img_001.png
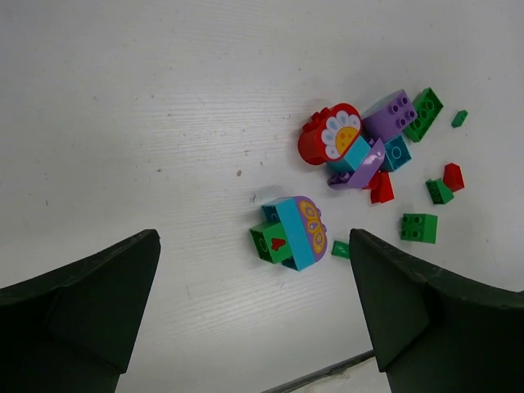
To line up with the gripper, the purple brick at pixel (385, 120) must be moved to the left in this image.
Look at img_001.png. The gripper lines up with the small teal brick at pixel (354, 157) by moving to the right.
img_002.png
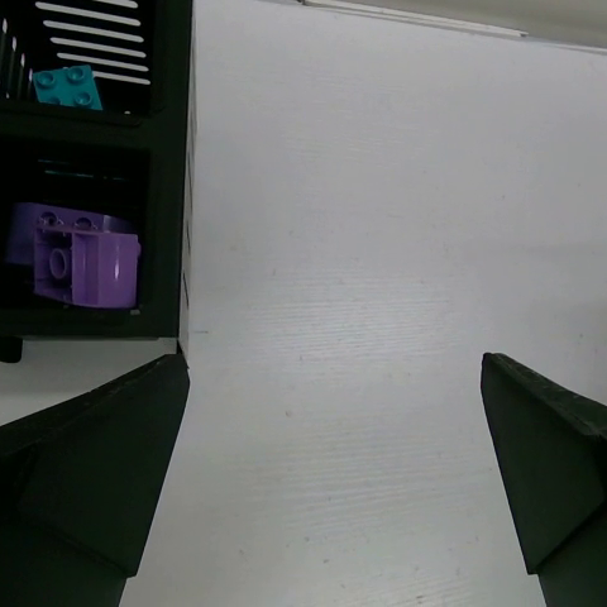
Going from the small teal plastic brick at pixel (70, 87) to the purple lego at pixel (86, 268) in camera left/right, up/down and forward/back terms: 50 millimetres to the right, 109 millimetres down and 74 millimetres back.
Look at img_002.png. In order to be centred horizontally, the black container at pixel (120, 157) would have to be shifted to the right.
